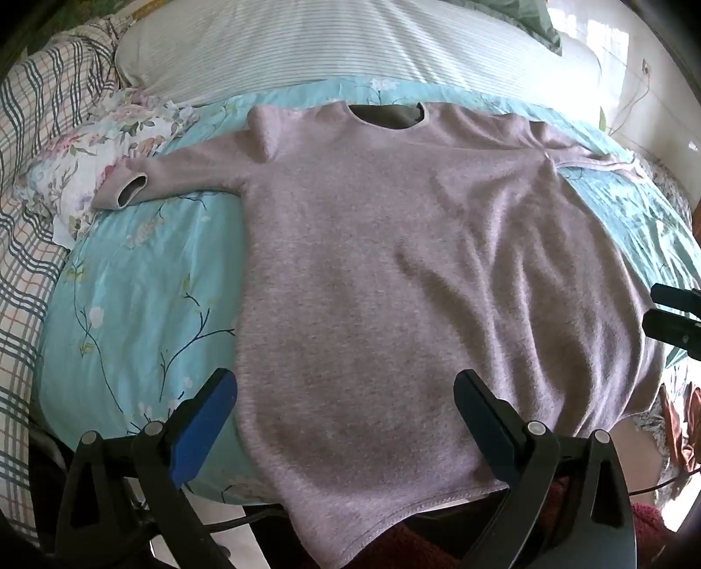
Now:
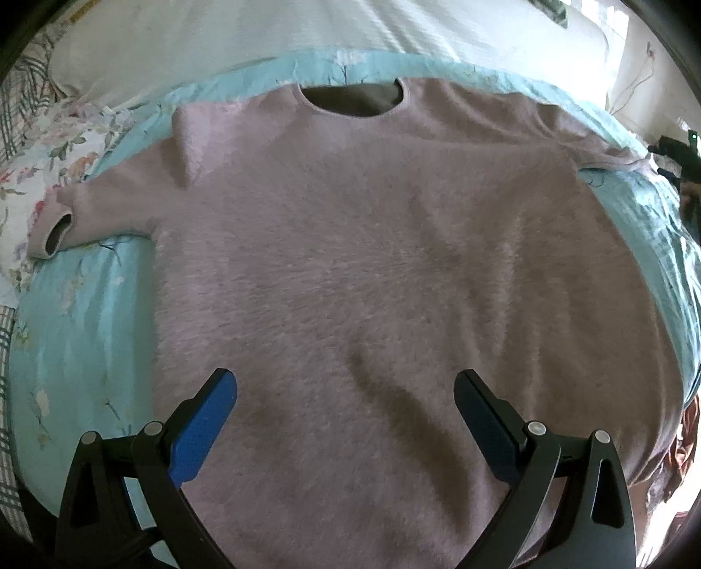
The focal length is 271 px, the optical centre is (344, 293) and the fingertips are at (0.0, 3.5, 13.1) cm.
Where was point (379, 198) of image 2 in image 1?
[409, 175]
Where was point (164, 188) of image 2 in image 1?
[243, 162]
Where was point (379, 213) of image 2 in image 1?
[409, 184]
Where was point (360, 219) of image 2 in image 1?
[397, 187]
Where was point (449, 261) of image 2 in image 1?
[457, 212]
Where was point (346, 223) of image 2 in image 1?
[388, 188]
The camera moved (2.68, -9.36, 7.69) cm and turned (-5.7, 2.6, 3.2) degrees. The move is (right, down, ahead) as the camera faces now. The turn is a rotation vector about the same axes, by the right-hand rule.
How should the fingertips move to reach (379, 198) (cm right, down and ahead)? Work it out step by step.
Match in image 1: (409, 175)
Lens distortion: too large to triangulate
Depth ~ 19.6 cm
Right of the camera ~ 2.6 cm
Down from the camera ~ -7.2 cm
Offset = (right, down, depth) - fingertips = (2.6, -7.2, 19.6) - (0.0, 3.5, 13.1) = (2.6, -10.7, 6.5) cm
If I closed now, would that point be between the fingertips? no
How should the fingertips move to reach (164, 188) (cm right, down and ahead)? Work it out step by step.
Match in image 1: (243, 162)
Lens distortion: large, but it has little effect on this depth
With the camera's turn undone = (243, 162) rotated by (5.7, -2.6, -3.2) degrees = (214, 131)
Parallax in y = 131 - 188 = -57 px
Pixels from centre = 131 - 293 = -162 px
Depth = (focal length * move down - pixels from centre * move ahead) / parallax = (271 * (-9.36) - (-162) * 7.69) / (-57) = (-2536.56 - (-1245.78)) / (-57) = -1290.78 / (-57) = 22.6 cm
Right of the camera ~ -19.2 cm
Down from the camera ~ -11.1 cm
Offset = (right, down, depth) - fingertips = (-19.2, -11.1, 22.6) - (0.0, 3.5, 13.1) = (-19.2, -14.6, 9.5) cm
If I closed now, would that point be between the fingertips? no
